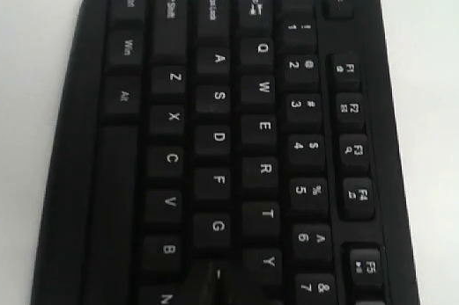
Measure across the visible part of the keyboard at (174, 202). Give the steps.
True size ~ 14.3 cm
Edge pixels: (45, 199), (406, 210)
Apparent size = sqrt((406 - 45)**2 + (210 - 199)**2) = 361 px
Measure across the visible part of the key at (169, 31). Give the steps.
True size ~ 1.4 cm
Edge pixels: (155, 31), (187, 32)
Apparent size = sqrt((187 - 155)**2 + (32 - 31)**2) = 32 px
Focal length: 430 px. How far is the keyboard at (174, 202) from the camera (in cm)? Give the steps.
Distance from the camera = focal length * true size / apparent size = 430 * 14.3 / 361 = 17.0 cm
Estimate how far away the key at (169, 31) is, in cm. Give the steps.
Distance from the camera = focal length * true size / apparent size = 430 * 1.4 / 32 = 18.8 cm
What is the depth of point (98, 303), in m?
0.159
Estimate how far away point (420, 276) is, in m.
0.182
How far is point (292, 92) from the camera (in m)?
0.184
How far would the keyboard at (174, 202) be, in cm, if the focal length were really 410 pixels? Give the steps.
Distance from the camera = focal length * true size / apparent size = 410 * 14.3 / 361 = 16.2 cm
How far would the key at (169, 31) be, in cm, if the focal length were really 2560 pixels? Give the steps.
Distance from the camera = focal length * true size / apparent size = 2560 * 1.4 / 32 = 112.0 cm
